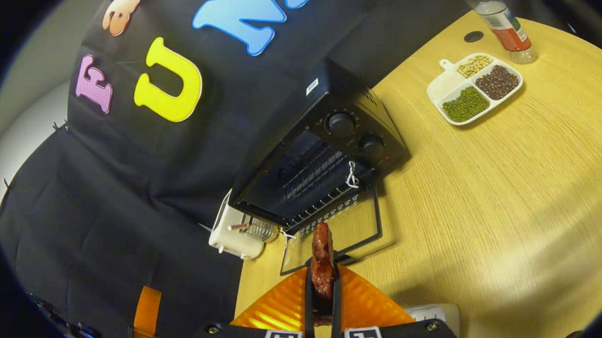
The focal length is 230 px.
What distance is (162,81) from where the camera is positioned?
2.242ft

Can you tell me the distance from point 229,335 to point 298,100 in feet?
1.277

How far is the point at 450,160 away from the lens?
27.5 cm

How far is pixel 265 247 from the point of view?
2.261 ft

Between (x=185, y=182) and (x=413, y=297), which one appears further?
(x=185, y=182)

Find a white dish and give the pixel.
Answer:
[440, 317]

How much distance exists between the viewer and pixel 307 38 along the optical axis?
21.87 inches

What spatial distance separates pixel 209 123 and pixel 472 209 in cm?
85.4

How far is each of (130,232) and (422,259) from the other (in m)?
1.565

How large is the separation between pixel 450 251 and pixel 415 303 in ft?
0.280

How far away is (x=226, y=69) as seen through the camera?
660 millimetres

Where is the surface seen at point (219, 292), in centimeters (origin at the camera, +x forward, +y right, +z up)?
(106.0, -48.9, -79.7)

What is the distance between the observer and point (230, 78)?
682 millimetres

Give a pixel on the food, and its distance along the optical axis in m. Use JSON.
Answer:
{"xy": [321, 257], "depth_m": 0.118}

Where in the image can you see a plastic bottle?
[492, 13]

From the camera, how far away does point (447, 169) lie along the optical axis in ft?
0.895

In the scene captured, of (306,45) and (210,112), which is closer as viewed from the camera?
(306,45)

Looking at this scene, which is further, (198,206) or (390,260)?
(198,206)

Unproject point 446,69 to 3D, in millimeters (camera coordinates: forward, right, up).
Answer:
(340, 283, 230)

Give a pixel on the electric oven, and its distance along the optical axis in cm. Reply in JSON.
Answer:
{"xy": [326, 166], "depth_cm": 51.6}

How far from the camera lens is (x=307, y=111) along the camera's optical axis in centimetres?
30.4
